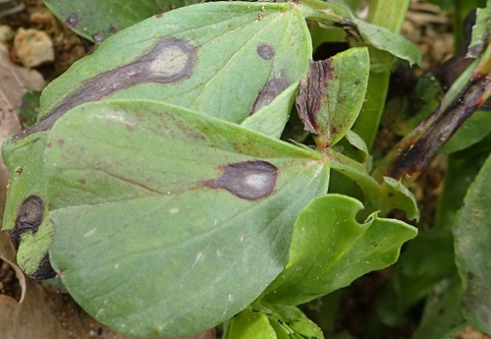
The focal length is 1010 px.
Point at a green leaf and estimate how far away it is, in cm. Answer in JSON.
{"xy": [171, 212], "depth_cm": 18.7}
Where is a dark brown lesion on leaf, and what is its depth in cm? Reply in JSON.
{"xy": [128, 77], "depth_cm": 20.6}
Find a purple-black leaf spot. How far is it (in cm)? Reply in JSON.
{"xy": [247, 180], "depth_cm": 19.6}
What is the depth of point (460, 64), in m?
0.259
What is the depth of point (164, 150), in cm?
18.7
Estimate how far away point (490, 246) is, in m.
0.223
